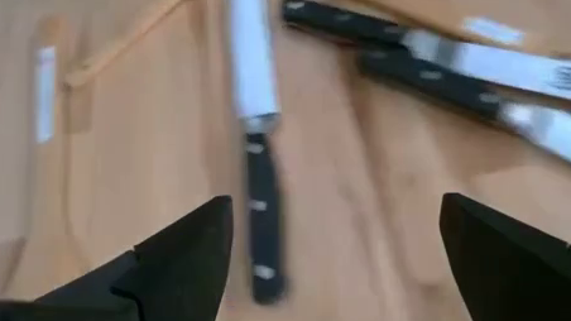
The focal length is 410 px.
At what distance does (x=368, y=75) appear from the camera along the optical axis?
0.880 feet

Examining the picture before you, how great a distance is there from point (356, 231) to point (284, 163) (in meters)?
0.061

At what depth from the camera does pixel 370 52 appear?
0.843 feet

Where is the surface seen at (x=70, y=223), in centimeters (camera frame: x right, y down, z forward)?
(-13.6, 3.9, 26.9)

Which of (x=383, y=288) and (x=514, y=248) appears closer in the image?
(x=514, y=248)

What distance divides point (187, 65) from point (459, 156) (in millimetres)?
199

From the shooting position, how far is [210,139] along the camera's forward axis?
27.3 cm

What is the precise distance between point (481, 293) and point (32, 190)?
0.954 feet

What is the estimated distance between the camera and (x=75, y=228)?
267 mm

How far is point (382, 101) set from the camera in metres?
0.258

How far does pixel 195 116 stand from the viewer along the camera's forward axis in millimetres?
283

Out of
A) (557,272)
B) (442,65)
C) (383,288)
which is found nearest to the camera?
(557,272)

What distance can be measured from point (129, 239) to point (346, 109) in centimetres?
15.7

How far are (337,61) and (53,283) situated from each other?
0.225m

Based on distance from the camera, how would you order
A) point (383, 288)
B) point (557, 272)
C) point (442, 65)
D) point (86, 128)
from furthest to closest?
point (86, 128), point (442, 65), point (383, 288), point (557, 272)

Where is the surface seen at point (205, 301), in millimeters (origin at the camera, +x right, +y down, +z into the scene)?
(-16, 29, 86)

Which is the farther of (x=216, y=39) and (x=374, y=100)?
(x=216, y=39)

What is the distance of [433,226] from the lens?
222 millimetres

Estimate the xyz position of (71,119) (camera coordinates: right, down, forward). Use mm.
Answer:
(-155, -30, 304)

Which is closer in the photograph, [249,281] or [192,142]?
[249,281]

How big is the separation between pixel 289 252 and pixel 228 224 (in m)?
0.138

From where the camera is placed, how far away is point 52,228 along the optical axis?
0.882ft

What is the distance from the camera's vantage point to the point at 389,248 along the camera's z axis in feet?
0.729
